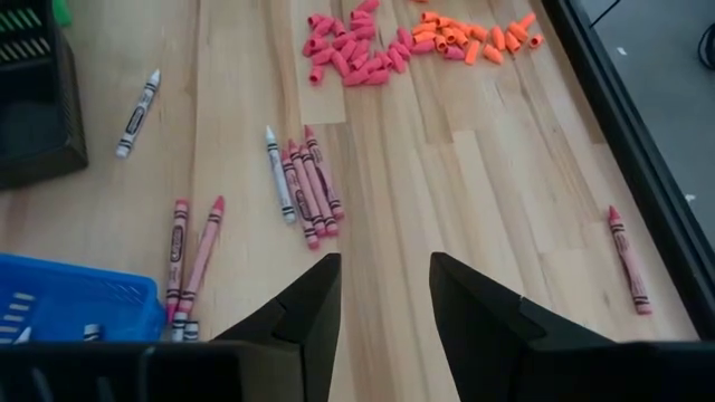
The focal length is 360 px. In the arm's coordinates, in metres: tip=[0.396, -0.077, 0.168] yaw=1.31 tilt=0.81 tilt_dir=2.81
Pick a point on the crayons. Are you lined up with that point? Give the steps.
Crayons: at (304, 189)
Spot straight below the gripper: (350, 332)
Offset right in the picture ≈ -0.040 m
Offset up in the picture ≈ 0.109 m
Picture right, in the arm's axes = (cos(yaw), sin(yaw)) = (cos(1.31), sin(1.31)) = (0.258, 0.966)
Picture up, in the arm's axes = (-sin(yaw), cos(yaw)) = (-0.966, 0.258)
Move = offset right × picture right + offset up × picture up = -0.040 × (0.258, 0.966) + 0.109 × (-0.966, 0.258) = (-0.116, -0.011) m
Goal = tip + move = (0.396, -0.077) + (-0.116, -0.011) = (0.280, -0.088) m
Distance to move = √((-0.116)² + (-0.011)²) = 0.117 m
Lined up (within 0.02 m)? 0.117 ≥ 0.02, so no
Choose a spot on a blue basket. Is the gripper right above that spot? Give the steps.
Blue basket: at (67, 302)
Spot straight below the gripper: (350, 332)
Offset right in the picture ≈ -0.201 m
Offset up in the picture ≈ 0.017 m
Picture right, in the arm's axes = (cos(yaw), sin(yaw)) = (cos(1.31), sin(1.31)) = (0.258, 0.966)
Picture up, in the arm's axes = (-sin(yaw), cos(yaw)) = (-0.966, 0.258)
Move = offset right × picture right + offset up × picture up = -0.201 × (0.258, 0.966) + 0.017 × (-0.966, 0.258) = (-0.068, -0.190) m
Goal = tip + move = (0.396, -0.077) + (-0.068, -0.190) = (0.328, -0.267) m
Distance to move = √((-0.068)² + (-0.190)²) = 0.202 m
Lined up (within 0.02 m)? 0.202 ≥ 0.02, so no
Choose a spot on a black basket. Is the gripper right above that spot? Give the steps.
Black basket: at (34, 102)
Spot straight below the gripper: (350, 332)
Offset right in the picture ≈ -0.280 m
Offset up in the picture ≈ 0.185 m
Picture right, in the arm's axes = (cos(yaw), sin(yaw)) = (cos(1.31), sin(1.31)) = (0.258, 0.966)
Picture up, in the arm's axes = (-sin(yaw), cos(yaw)) = (-0.966, 0.258)
Move = offset right × picture right + offset up × picture up = -0.280 × (0.258, 0.966) + 0.185 × (-0.966, 0.258) = (-0.251, -0.223) m
Goal = tip + move = (0.396, -0.077) + (-0.251, -0.223) = (0.145, -0.300) m
Distance to move = √((-0.251)² + (-0.223)²) = 0.336 m
Lined up (within 0.02 m)? 0.336 ≥ 0.02, so no
